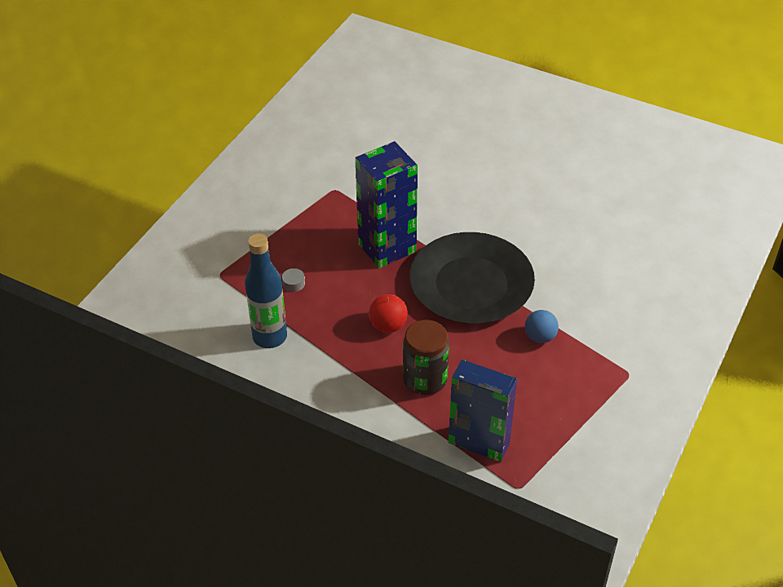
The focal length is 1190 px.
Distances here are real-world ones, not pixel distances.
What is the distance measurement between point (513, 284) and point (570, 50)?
1898 mm

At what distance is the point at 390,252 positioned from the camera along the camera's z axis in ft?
7.020

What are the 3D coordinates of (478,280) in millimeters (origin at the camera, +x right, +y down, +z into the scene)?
(155, -23, 2127)

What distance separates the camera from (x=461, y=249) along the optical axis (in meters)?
2.172

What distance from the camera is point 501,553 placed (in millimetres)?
1319

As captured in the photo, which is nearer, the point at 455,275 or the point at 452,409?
the point at 452,409

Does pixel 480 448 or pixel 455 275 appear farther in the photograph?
pixel 455 275

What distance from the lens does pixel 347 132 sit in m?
2.413

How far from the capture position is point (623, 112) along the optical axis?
245.2cm

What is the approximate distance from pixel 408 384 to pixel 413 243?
0.315 m

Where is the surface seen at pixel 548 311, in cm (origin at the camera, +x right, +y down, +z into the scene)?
(26.5, 3.1, 201.4)

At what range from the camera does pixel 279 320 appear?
1.994 metres

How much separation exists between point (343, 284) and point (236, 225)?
256mm

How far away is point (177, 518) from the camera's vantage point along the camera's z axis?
1683 millimetres

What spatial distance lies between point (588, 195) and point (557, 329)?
383 millimetres

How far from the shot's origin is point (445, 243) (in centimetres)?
217.3

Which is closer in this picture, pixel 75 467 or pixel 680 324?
pixel 75 467

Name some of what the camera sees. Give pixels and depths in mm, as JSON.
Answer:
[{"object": "plate", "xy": [471, 277], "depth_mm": 2132}, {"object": "box", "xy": [387, 204], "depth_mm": 2048}]
